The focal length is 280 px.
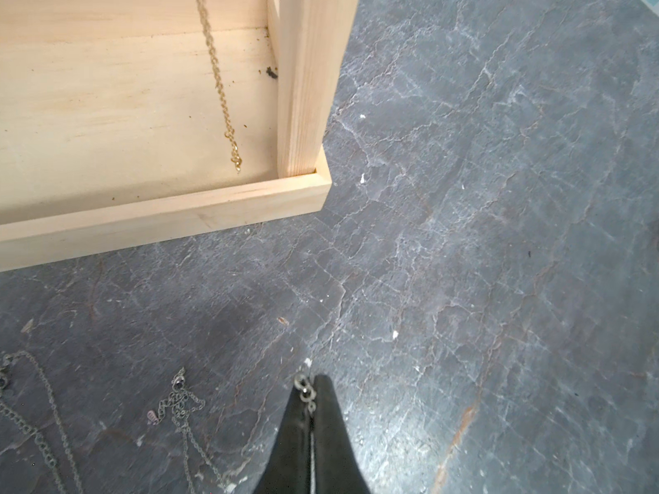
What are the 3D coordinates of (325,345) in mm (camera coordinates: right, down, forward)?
(-3, 52, 157)

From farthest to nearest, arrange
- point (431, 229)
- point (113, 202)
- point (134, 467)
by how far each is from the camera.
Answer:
point (431, 229) → point (113, 202) → point (134, 467)

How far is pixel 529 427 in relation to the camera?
16.9 centimetres

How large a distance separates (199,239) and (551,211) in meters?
0.24

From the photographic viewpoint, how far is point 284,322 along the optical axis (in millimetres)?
155

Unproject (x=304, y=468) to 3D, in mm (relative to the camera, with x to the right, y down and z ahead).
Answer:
(-6, 46, 62)

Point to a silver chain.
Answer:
(304, 390)

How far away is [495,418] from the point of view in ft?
0.55

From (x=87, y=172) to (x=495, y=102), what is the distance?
0.29 m

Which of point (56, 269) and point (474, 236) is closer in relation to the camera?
point (56, 269)

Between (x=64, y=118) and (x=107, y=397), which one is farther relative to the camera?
(x=64, y=118)

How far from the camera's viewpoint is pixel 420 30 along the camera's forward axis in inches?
9.27

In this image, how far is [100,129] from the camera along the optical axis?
0.517ft

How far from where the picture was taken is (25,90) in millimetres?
153

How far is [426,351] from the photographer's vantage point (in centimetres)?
16.8

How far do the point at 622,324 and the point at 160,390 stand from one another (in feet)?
0.94

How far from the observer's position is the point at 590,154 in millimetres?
235

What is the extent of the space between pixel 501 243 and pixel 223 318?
18.6 centimetres
